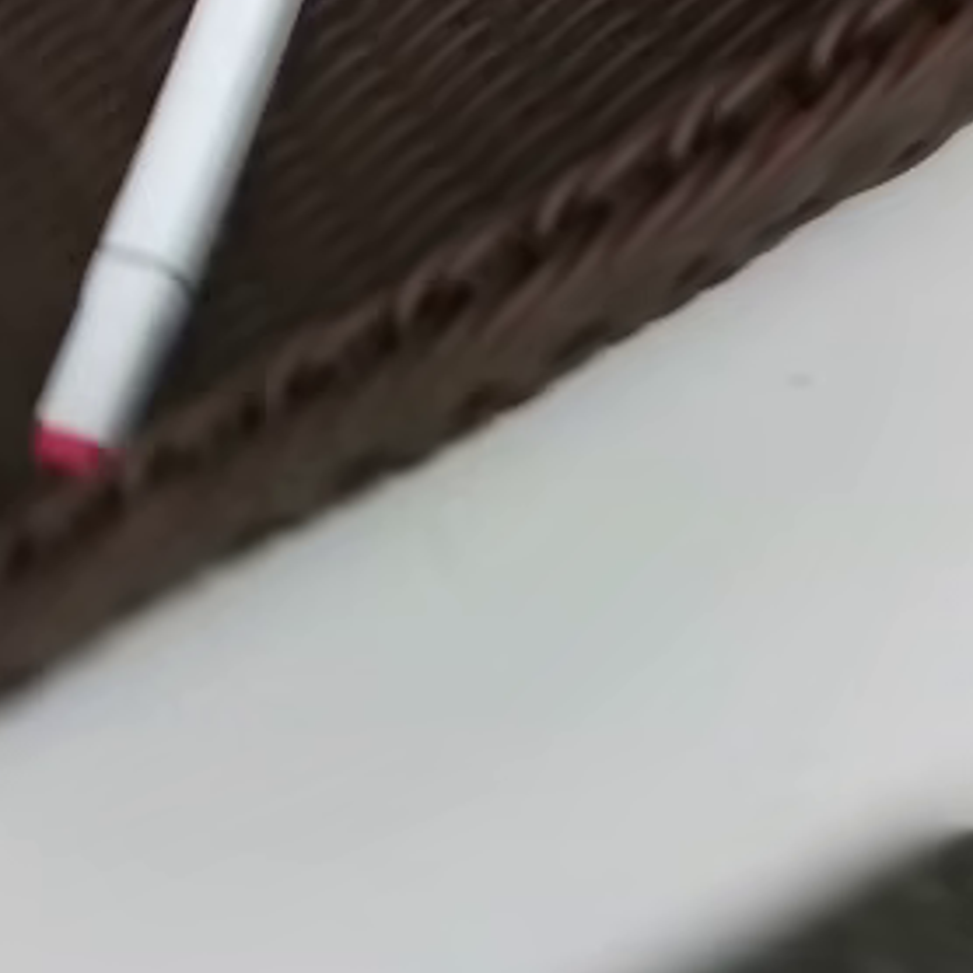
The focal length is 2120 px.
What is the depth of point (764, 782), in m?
0.337
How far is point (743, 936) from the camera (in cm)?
32.8
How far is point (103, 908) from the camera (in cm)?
34.9
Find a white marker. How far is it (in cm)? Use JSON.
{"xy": [152, 253], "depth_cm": 35.3}
